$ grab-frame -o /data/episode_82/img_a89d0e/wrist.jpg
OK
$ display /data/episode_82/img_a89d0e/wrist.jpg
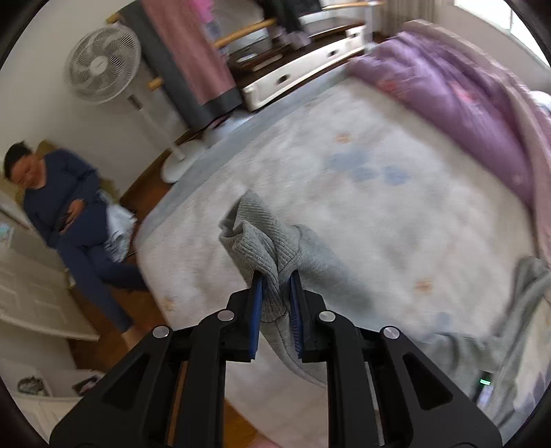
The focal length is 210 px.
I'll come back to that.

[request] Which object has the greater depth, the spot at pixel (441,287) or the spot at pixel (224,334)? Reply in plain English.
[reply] It would be the spot at pixel (441,287).
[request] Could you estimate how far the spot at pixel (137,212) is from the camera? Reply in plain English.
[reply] Looks like 135.2cm.
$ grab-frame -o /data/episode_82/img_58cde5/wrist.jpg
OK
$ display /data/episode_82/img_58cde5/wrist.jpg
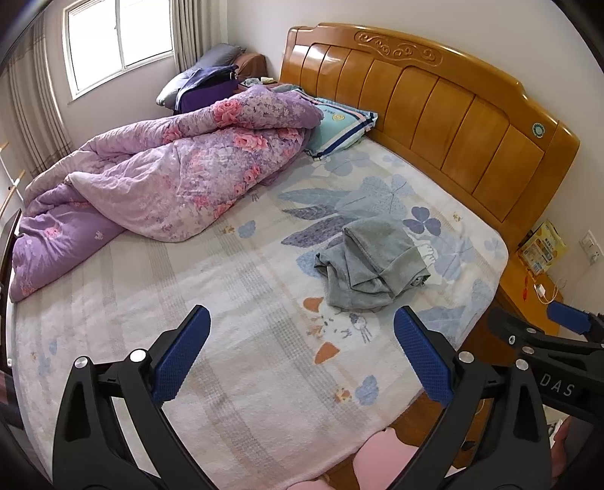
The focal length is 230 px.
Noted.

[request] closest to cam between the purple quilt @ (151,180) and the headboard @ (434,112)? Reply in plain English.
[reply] The closer one is the purple quilt.
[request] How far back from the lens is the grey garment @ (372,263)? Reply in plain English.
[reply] Maybe 54.8cm.
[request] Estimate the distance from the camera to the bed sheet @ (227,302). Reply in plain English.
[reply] Approximately 54.5cm.
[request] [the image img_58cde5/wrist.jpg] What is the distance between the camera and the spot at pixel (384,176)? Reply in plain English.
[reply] About 88.3cm.
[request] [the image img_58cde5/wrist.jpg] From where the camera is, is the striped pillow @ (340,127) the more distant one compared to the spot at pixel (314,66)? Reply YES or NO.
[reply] NO.
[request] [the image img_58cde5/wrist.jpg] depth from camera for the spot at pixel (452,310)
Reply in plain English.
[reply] Estimated at 54.8cm.
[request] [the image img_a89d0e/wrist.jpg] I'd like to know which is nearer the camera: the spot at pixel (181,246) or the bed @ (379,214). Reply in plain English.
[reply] The bed @ (379,214) is closer to the camera.
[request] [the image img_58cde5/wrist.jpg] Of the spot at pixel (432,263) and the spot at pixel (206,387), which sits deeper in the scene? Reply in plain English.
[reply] That would be the spot at pixel (432,263).
